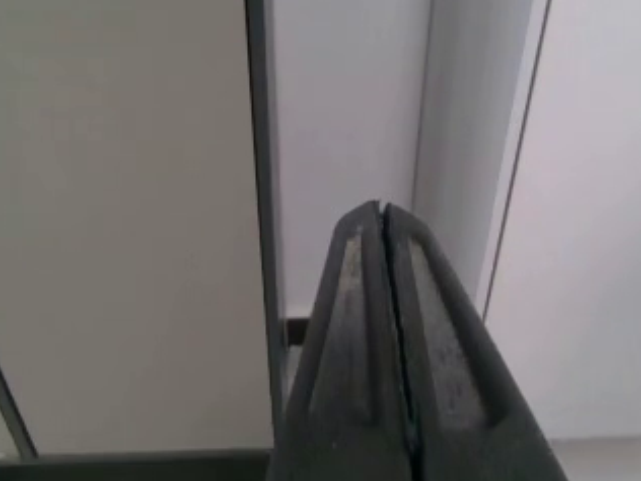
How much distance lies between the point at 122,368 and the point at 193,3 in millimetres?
333

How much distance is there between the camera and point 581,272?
54.7cm

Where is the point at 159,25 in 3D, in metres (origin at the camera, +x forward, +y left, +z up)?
(0.409, 0.097, 0.129)

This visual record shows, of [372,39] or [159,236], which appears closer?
[159,236]

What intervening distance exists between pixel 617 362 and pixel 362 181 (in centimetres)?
34.1

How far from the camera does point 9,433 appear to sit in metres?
0.646

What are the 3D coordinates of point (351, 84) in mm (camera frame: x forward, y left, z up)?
(727, -34, 167)

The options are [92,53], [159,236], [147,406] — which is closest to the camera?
[92,53]

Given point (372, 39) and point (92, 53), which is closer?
point (92, 53)

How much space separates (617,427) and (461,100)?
1.242 ft

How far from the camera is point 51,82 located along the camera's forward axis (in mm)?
431

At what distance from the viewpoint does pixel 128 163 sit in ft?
1.536

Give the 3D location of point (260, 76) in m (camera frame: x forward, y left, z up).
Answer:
(0.431, 0.038, 0.104)

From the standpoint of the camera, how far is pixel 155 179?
1.561ft

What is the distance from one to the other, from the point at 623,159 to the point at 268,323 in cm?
30.4

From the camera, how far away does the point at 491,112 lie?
1.630 ft

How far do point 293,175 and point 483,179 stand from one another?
0.318m

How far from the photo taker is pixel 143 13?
40.5 cm

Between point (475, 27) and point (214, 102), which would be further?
point (475, 27)

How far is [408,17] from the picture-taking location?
0.686 meters

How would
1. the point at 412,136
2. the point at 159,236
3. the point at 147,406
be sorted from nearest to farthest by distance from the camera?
the point at 159,236 < the point at 147,406 < the point at 412,136

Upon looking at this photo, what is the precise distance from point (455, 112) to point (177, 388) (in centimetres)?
35.1

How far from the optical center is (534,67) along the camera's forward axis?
0.436 meters
